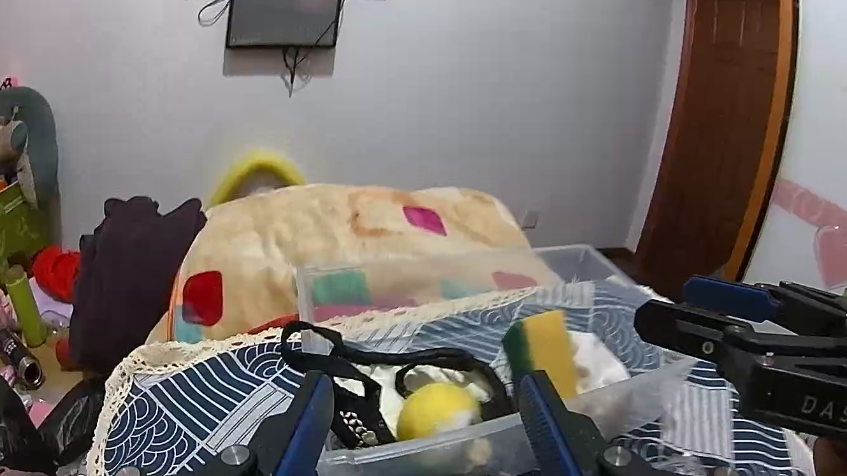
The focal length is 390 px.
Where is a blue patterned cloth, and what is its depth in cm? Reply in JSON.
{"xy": [174, 421], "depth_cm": 22.5}
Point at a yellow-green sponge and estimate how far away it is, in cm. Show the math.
Position in the image: (535, 341)
Edge pixels: (511, 367), (572, 351)
Apparent size = sqrt((572 - 511)**2 + (367 - 351)**2) = 63 px
True size ~ 3.7 cm
Depth = focal length * true size / apparent size = 390 * 3.7 / 63 = 22.9 cm
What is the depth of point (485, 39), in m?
1.419
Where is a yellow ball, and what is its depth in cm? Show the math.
Position in the image: (440, 407)
Edge pixels: (398, 417), (475, 398)
Apparent size = sqrt((475 - 398)**2 + (417 - 398)**2) = 79 px
True size ~ 4.2 cm
Depth = focal length * true size / apparent size = 390 * 4.2 / 79 = 20.7 cm
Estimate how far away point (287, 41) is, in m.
1.109
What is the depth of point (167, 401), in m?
0.236
